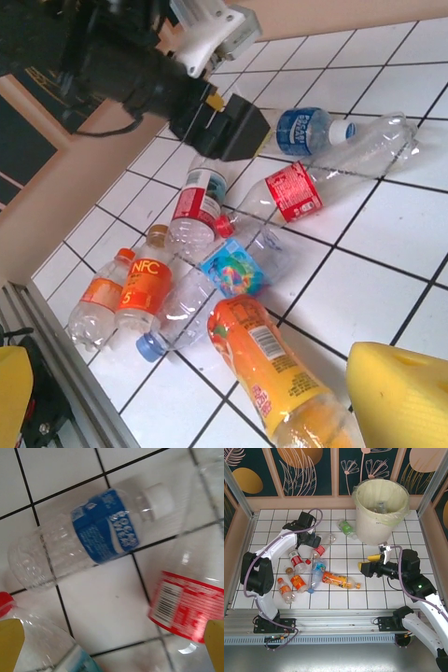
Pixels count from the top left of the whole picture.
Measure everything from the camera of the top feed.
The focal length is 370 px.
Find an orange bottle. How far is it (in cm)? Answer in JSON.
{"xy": [273, 364], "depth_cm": 30.4}
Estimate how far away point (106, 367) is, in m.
0.488
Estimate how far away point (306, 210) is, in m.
0.424
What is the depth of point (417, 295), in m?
0.329
